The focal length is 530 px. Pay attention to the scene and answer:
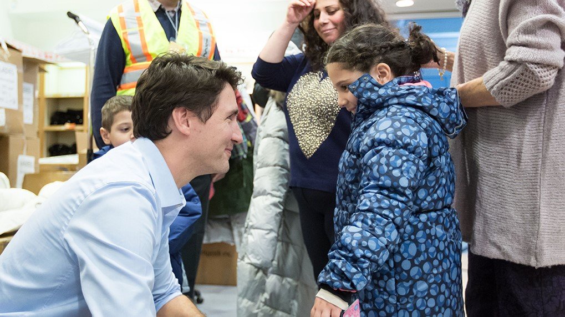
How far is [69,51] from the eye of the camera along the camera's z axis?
3293 mm

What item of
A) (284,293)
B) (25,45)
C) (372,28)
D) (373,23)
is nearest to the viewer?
(372,28)

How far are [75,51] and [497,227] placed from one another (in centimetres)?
282

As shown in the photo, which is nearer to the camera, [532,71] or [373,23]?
[532,71]

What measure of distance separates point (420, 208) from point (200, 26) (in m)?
1.18

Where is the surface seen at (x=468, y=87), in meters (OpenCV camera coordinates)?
(0.47, -0.18, 1.35)

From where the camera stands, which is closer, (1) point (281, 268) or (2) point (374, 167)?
(2) point (374, 167)

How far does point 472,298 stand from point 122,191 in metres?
1.05

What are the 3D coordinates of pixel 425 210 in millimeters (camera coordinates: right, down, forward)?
(342, 125, 1273)

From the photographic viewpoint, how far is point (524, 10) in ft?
3.99

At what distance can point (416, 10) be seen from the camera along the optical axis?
16.1 ft

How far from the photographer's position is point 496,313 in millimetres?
1431

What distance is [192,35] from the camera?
6.45 ft

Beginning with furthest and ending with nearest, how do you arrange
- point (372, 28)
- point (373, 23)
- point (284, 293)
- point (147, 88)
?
point (284, 293) > point (373, 23) > point (372, 28) > point (147, 88)

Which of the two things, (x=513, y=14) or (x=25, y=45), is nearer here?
(x=513, y=14)

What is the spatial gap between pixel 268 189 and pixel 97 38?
1.70 m

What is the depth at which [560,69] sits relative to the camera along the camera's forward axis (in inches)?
49.4

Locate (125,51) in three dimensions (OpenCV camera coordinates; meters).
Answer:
(-0.55, -0.38, 1.87)

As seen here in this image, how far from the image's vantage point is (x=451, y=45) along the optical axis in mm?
4590

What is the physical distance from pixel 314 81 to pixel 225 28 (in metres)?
4.28

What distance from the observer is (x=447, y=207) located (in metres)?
1.32

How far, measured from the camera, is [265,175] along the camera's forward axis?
2270 millimetres

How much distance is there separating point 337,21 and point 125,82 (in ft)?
2.56
